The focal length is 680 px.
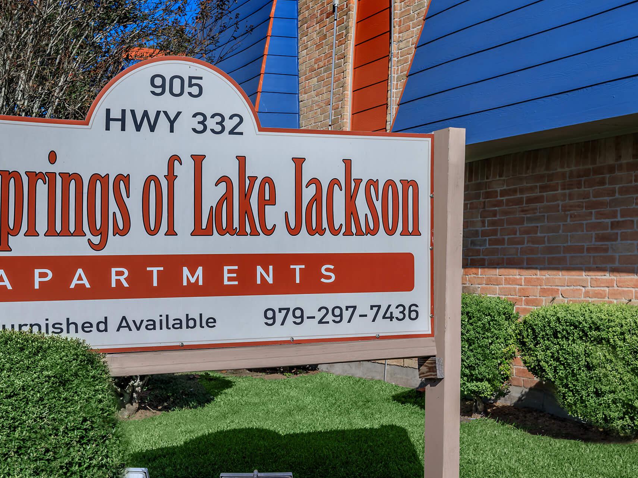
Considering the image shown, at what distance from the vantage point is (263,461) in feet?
19.5

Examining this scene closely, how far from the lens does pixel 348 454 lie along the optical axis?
243 inches

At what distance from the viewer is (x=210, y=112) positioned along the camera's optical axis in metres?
3.69

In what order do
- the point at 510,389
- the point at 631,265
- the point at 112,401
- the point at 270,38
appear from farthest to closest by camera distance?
1. the point at 270,38
2. the point at 510,389
3. the point at 631,265
4. the point at 112,401

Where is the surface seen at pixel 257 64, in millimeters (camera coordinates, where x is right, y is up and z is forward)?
(-1085, 3076, 11974)

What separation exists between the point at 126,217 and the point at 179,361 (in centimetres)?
81

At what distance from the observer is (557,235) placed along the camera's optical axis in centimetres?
784

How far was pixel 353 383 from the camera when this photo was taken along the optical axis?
1002cm

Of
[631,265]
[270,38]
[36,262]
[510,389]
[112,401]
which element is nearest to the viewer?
[112,401]

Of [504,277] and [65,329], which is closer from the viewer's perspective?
[65,329]

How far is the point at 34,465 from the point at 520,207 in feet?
22.7

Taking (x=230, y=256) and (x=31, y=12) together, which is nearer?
(x=230, y=256)

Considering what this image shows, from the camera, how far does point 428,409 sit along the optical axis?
431cm

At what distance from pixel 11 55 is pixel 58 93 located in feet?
2.03

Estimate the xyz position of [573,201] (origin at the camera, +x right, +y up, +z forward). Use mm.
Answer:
(2758, 402, 7622)

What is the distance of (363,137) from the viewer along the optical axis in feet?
13.3

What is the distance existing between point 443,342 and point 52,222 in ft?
7.74

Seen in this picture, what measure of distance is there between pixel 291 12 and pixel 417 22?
3.58m

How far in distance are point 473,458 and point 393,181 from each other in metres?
3.12

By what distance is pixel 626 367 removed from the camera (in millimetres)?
6283

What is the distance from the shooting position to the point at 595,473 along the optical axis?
557 centimetres

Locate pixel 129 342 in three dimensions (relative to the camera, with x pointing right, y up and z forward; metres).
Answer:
(-0.98, -0.54, 3.45)

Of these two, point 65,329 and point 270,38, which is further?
point 270,38
